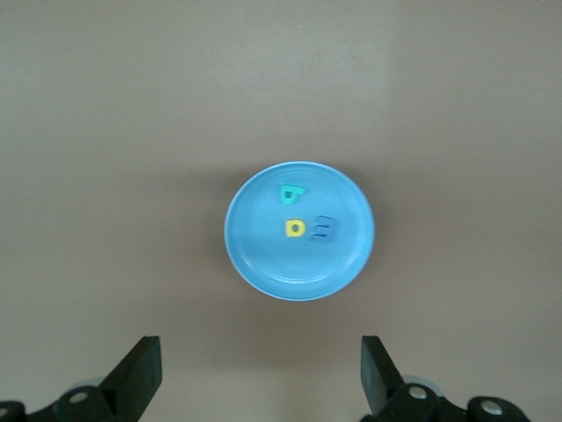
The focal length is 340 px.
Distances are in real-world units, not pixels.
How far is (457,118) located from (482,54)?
7.8 centimetres

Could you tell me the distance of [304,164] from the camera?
430 mm

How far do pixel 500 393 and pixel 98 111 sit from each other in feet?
2.425

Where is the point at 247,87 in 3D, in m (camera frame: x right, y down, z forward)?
(-0.046, -0.159, 0.425)

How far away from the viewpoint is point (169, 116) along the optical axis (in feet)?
1.427

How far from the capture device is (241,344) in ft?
1.729

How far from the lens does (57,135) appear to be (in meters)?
0.441

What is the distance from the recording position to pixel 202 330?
0.520 meters

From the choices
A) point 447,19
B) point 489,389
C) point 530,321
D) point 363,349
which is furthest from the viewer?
point 489,389

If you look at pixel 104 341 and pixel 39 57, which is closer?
pixel 39 57

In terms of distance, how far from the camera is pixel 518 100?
1.411 feet

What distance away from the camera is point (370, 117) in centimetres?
43.6

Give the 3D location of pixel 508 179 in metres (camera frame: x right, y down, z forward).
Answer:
(0.306, -0.048, 0.458)

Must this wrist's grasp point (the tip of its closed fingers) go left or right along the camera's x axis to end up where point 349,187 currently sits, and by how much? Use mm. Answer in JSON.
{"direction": "right", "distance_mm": 95}

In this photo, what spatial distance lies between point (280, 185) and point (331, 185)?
2.67 inches

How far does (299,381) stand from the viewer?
21.50 inches

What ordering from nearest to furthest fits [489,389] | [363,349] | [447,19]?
[363,349] < [447,19] < [489,389]

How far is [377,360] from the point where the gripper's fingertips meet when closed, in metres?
0.060

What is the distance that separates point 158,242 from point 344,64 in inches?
13.52

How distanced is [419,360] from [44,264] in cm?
58.7

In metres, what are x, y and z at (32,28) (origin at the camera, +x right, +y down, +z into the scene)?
(-0.302, -0.224, 0.407)

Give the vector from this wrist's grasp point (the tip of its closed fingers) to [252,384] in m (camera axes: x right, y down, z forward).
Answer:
(-0.040, 0.212, 0.384)

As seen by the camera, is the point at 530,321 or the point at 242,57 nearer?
the point at 242,57

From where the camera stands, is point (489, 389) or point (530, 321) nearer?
point (530, 321)

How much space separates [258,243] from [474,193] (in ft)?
0.999

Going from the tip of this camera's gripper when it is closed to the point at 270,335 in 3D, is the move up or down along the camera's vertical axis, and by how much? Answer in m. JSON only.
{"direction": "down", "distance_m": 0.123}

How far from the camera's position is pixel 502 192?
1.518ft
